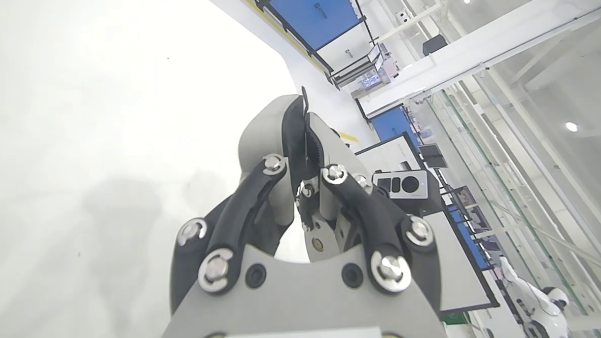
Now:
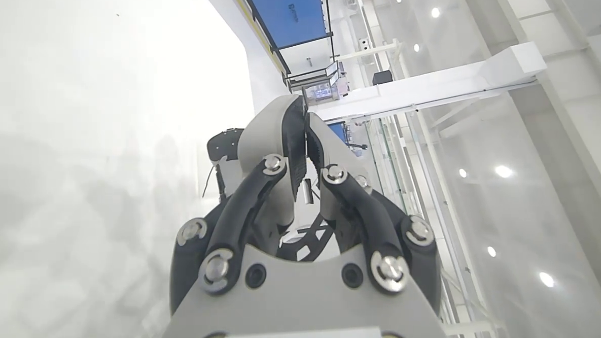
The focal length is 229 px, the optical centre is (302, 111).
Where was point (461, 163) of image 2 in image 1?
[566, 115]
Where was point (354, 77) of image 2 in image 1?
[401, 55]
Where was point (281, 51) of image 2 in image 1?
[319, 52]
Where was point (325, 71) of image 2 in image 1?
[368, 58]
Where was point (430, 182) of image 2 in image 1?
[528, 146]
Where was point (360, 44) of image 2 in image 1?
[398, 18]
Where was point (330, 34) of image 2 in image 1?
[363, 18]
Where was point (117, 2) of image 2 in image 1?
[165, 51]
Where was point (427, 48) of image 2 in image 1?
out of view
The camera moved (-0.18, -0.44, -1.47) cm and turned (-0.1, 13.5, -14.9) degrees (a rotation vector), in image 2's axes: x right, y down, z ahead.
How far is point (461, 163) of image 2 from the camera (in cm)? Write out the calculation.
Match in image 1: (566, 115)
Lens distortion: too large to triangulate
Estimated depth ≈ 397.0 cm
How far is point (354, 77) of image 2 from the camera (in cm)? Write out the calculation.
Match in image 1: (401, 55)
Lens distortion: small
Without the rotation = (401, 55) rotated by (0.1, -13.5, 14.9) degrees = (352, 77)
Disparity in x = 352 - 354 = -2 px, too small to triangulate
Estimated depth ≈ 479.4 cm
